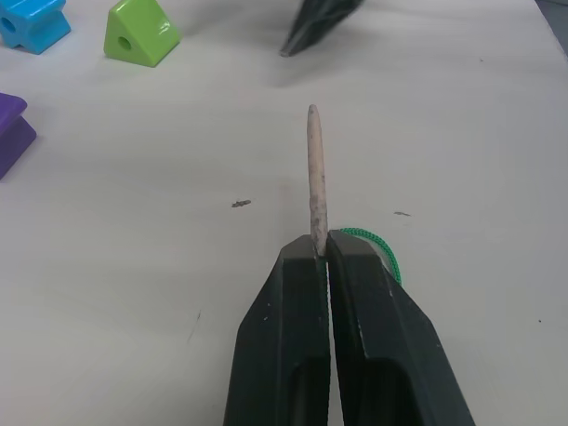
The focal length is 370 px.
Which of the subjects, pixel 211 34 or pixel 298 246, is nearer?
pixel 298 246

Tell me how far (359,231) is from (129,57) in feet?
0.523

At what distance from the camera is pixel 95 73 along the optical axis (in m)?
0.200

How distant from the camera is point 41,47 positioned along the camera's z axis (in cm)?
20.7

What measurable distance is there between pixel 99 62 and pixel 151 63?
0.033 metres

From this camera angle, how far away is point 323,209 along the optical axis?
0.356ft

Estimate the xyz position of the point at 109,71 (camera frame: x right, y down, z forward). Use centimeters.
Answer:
(-9.7, -7.8, 20.1)

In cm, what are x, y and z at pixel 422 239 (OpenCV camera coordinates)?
(5.1, 1.0, 13.5)

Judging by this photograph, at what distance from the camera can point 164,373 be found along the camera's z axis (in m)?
0.108

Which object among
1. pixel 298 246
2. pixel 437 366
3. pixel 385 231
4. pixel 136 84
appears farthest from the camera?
pixel 136 84

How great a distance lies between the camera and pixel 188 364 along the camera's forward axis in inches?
4.32

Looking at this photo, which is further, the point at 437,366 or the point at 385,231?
the point at 385,231

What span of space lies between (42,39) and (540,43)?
0.294m

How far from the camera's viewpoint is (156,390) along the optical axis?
0.106 m

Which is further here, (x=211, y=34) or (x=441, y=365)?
(x=211, y=34)

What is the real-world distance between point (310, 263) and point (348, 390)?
0.081 ft

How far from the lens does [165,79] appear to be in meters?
0.197

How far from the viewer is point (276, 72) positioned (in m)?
0.202

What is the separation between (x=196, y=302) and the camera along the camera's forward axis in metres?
0.121

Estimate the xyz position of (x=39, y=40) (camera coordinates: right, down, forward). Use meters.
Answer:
(-0.137, -0.097, 0.204)

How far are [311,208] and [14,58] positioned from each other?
0.212 metres

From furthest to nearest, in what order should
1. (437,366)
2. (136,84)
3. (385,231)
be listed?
(136,84) > (385,231) > (437,366)
